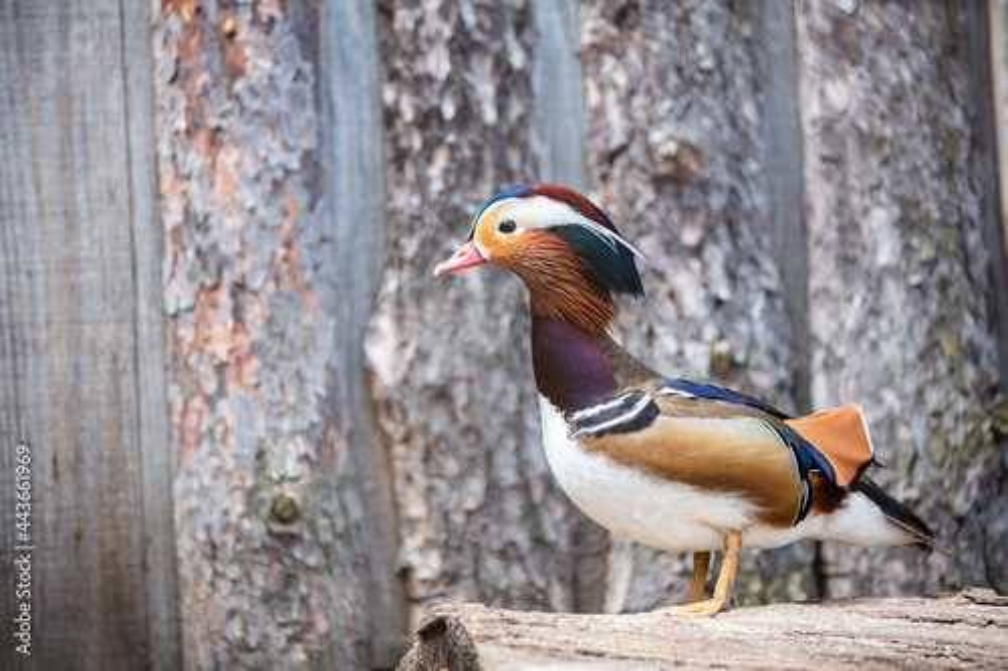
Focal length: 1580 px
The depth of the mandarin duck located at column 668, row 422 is 926 millimetres.
